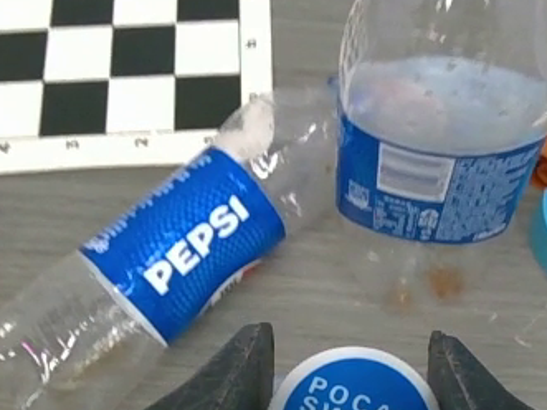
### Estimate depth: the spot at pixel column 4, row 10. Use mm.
453 millimeters

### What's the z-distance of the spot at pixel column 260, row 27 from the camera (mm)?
433 millimeters

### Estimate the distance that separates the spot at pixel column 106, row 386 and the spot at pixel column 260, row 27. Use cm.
22.9 centimeters

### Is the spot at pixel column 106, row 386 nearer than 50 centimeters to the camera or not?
yes

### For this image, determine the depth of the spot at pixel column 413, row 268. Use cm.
32.3 centimeters

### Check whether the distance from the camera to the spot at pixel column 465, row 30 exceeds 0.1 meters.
yes

